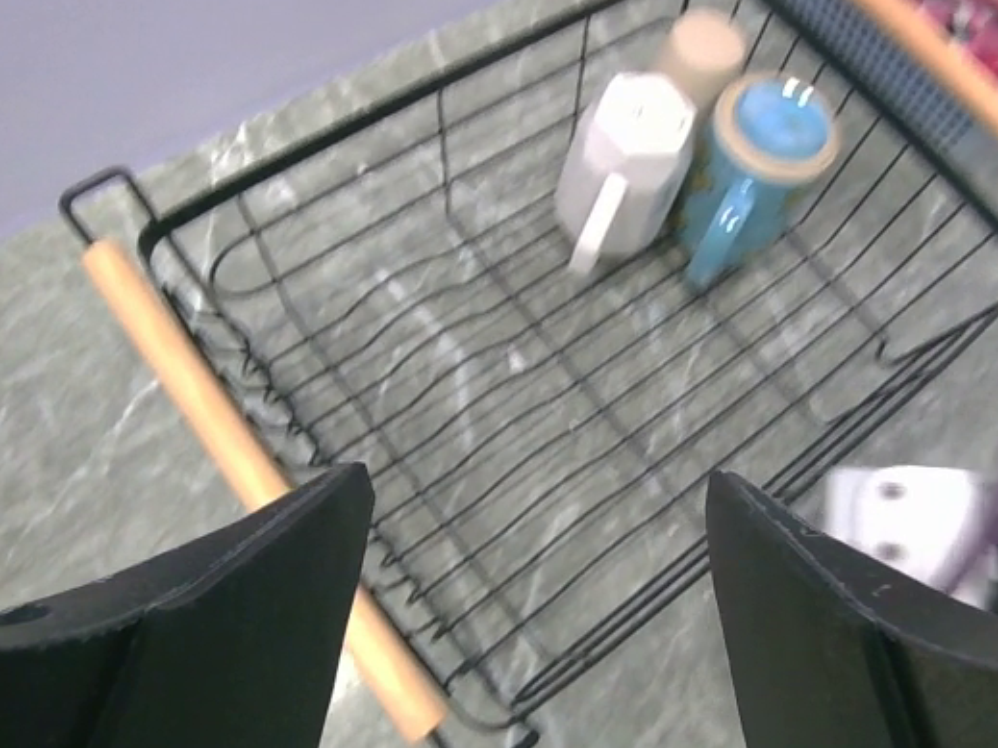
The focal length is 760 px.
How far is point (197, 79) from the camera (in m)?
0.535
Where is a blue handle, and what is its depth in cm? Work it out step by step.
Position in the image: (712, 254)
Endpoints: (696, 287), (750, 180)
Size in pixels = √((750 - 696)² + (287 - 180)²) = 120 px
True size ≈ 8.3 cm
Depth = focal length × true size / size in pixels = 760 × 8.3 / 120 = 52.6 cm
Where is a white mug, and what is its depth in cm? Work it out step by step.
Position in the image: (631, 150)
Endpoints: (589, 271), (658, 73)
Size in pixels = √((658 - 589)² + (271 - 73)²) = 210 px
True size ≈ 13.2 cm
Depth = focal length × true size / size in pixels = 760 × 13.2 / 210 = 47.8 cm
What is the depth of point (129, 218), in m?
0.545
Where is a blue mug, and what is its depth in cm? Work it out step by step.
Position in the image: (768, 141)
Endpoints: (689, 251), (809, 83)
Size in pixels = √((809 - 689)² + (251 - 83)²) = 206 px
True size ≈ 13.7 cm
Depth = focal length × true size / size in pixels = 760 × 13.7 / 206 = 50.5 cm
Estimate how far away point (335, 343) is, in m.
0.532
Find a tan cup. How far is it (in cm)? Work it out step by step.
Position in the image: (704, 52)
Endpoints: (669, 33), (732, 80)
Size in pixels = √((732 - 669)² + (80 - 33)²) = 79 px
True size ≈ 5.3 cm
Depth = focal length × true size / size in pixels = 760 × 5.3 / 79 = 51.0 cm
